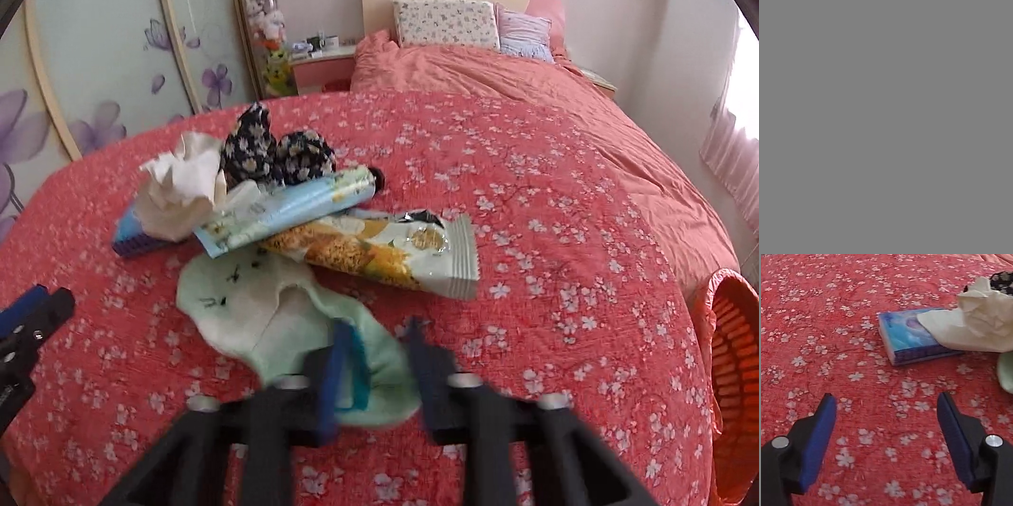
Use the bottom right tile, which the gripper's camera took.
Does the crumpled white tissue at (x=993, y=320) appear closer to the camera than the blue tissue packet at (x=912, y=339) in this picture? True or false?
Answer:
true
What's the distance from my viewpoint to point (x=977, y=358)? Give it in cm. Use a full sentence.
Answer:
The estimated depth of point (x=977, y=358) from the camera is 20.4 cm.
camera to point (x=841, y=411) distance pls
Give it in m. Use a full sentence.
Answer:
Point (x=841, y=411) is at a depth of 0.167 m.
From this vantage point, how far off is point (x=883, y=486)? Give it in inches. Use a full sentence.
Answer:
Measured from the camera, point (x=883, y=486) is 5.3 in away.
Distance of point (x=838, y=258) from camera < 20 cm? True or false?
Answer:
false
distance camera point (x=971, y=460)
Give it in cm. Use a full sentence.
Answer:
Along the camera's viewing axis, point (x=971, y=460) is 7.4 cm out.
